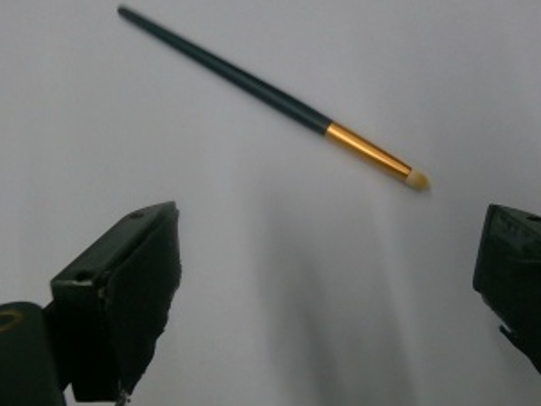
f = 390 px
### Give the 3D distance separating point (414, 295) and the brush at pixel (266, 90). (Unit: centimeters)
I'd say 9.8 cm.

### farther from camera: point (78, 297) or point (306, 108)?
Point (306, 108) is further away.

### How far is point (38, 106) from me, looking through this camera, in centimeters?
Maybe 17.2 cm.

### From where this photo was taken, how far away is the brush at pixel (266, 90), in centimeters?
Around 15.9 cm.

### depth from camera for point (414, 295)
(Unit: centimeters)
Close to 13.9 cm.

